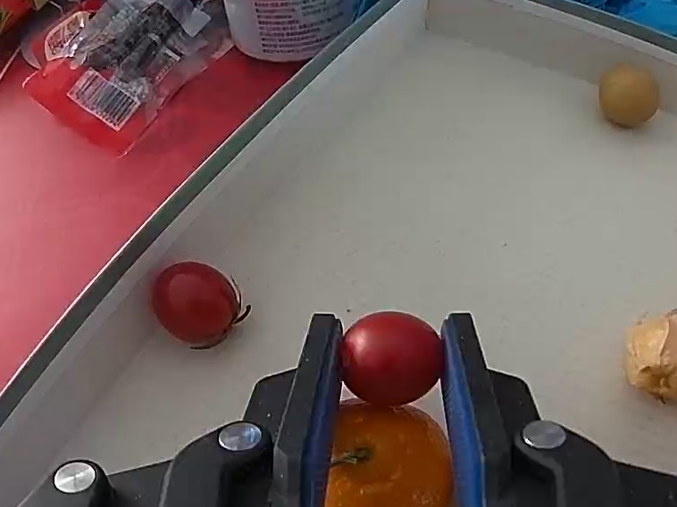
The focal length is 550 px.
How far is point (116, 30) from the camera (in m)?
0.23
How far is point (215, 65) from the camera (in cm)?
24.3
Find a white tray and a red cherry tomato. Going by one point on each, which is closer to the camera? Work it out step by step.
White tray: pixel (438, 167), depth ≈ 19.4 cm
Red cherry tomato: pixel (389, 348), depth ≈ 10.7 cm
Comparison: 10.7 < 19.4
Closer: red cherry tomato
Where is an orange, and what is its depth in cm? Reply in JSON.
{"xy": [389, 477], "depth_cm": 10.0}
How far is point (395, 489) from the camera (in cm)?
9.9
